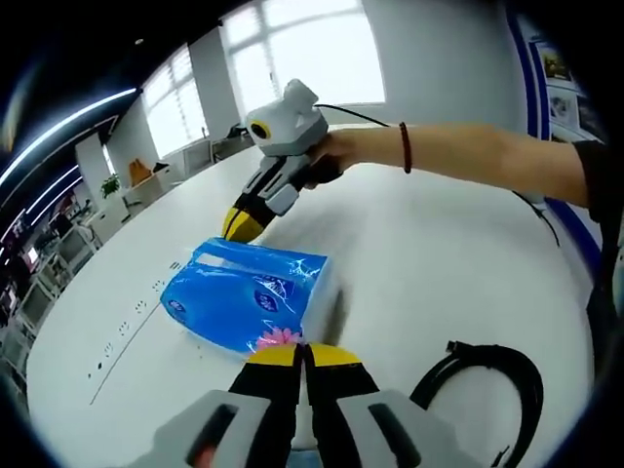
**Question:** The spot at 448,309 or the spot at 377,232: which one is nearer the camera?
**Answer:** the spot at 448,309

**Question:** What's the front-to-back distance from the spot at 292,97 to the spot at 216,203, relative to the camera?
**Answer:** approximately 266 millimetres

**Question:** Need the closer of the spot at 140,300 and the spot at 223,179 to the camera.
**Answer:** the spot at 140,300

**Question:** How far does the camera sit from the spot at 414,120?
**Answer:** approximately 1541 millimetres

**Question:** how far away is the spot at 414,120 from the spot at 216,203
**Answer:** approximately 2004 millimetres

